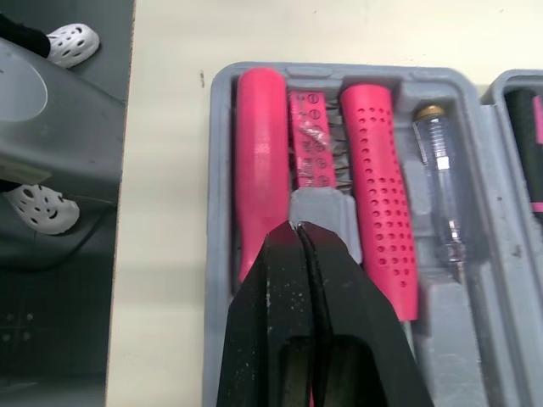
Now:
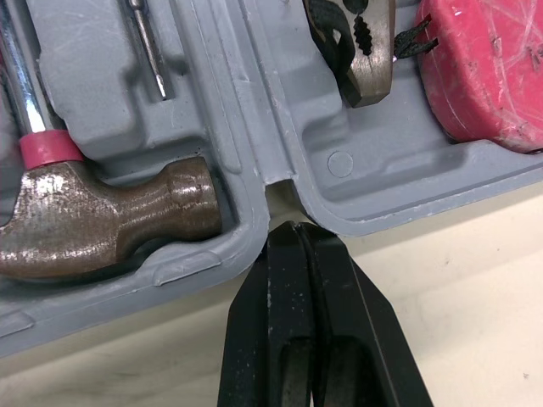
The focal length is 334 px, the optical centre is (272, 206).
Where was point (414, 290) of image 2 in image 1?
out of view
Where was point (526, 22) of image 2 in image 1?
out of view
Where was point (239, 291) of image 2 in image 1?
on the gripper
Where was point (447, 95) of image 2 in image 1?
out of view
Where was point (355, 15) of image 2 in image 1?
out of view
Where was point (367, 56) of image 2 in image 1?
out of view
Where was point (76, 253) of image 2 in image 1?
out of view
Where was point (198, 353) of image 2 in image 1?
out of view
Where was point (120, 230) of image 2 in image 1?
out of view
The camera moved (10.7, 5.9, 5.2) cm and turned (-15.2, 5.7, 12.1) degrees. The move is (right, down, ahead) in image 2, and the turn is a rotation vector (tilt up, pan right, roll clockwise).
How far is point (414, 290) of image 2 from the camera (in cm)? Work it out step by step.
Match in image 1: out of view, so can't triangulate
Estimated depth ≈ 10.7 cm
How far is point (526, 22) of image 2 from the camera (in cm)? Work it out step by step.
Match in image 1: out of view, so can't triangulate
Estimated depth ≈ 9.4 cm
